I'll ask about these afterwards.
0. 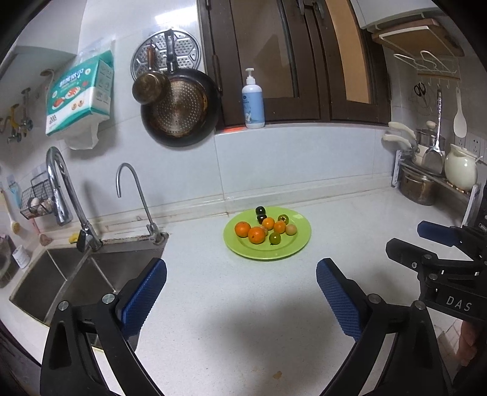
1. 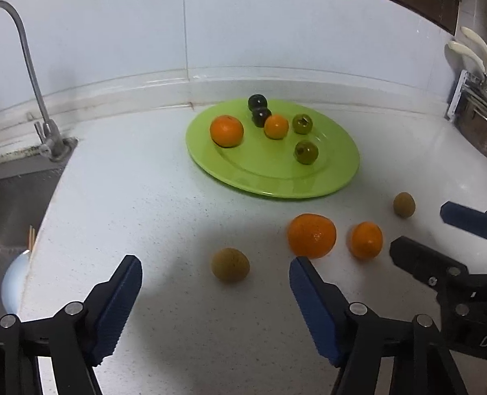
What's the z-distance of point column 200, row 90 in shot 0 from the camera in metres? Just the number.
0.389
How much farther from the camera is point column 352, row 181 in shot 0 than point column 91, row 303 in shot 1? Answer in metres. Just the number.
0.520
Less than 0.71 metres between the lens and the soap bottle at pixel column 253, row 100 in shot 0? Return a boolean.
true
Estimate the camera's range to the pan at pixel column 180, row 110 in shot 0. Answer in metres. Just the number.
0.409
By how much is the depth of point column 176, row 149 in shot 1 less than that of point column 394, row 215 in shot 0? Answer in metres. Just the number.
0.144
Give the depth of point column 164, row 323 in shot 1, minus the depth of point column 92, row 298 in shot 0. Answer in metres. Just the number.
-0.171
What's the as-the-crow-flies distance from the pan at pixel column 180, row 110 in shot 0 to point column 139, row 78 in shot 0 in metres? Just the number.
0.140
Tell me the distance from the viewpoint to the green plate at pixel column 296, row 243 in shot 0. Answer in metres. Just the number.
0.399
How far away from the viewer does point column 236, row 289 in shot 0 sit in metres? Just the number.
0.327
